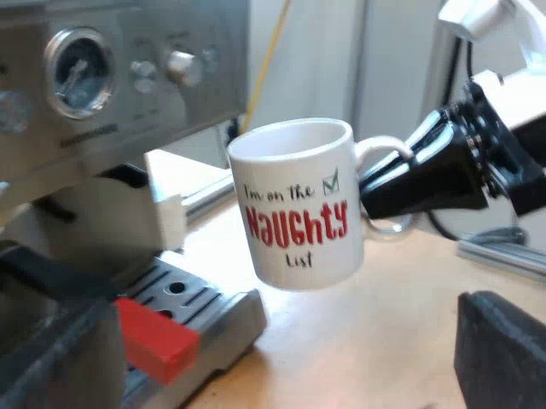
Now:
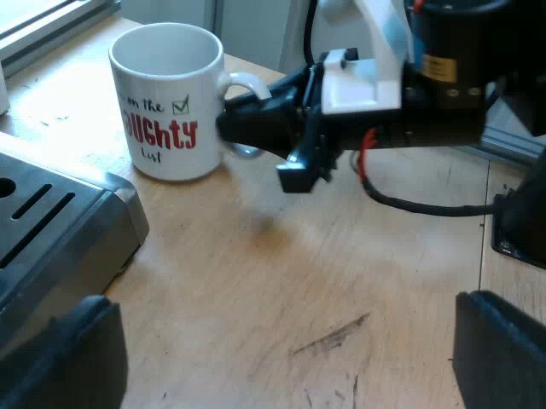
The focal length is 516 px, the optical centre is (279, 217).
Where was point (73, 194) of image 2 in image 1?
[220, 294]
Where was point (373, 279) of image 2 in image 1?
[443, 375]
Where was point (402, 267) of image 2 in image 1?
hidden
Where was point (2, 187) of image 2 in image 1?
[177, 289]
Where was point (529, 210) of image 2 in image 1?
out of view
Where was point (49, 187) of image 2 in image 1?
[206, 288]
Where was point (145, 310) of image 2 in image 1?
[260, 380]
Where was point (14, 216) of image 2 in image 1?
[183, 304]
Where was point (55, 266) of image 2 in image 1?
[205, 335]
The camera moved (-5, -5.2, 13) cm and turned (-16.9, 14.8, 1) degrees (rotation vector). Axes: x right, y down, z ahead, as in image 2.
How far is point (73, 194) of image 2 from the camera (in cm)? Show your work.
Same point in image 1: (220, 294)
Lens distortion: small
Without the rotation = (220, 294) rotated by (16.9, -14.8, -1) degrees = (77, 142)
Disparity in y = 142 - 194 = -52 px
Pixels from centre = 142 - 217 = -75 px
Depth = (focal length · move down - pixels from centre · move ahead) / disparity = (516 · (-5.2) - (-75) · 13) / (-52) = (-2683.2 - (-975)) / (-52) = -1708.2 / (-52) = 32.9 cm
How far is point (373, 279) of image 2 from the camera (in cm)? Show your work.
Same point in image 1: (443, 375)
Lens distortion: small
Without the rotation = (443, 375) rotated by (16.9, -14.8, -1) degrees = (301, 212)
Disparity in x = 301 - 373 = -72 px
Pixels from centre = 301 - 279 = 22 px
Depth = (focal length · move right - pixels from centre · move ahead) / disparity = (516 · (-5) - 22 · 13) / (-72) = (-2580 - 286) / (-72) = -2866 / (-72) = 39.8 cm
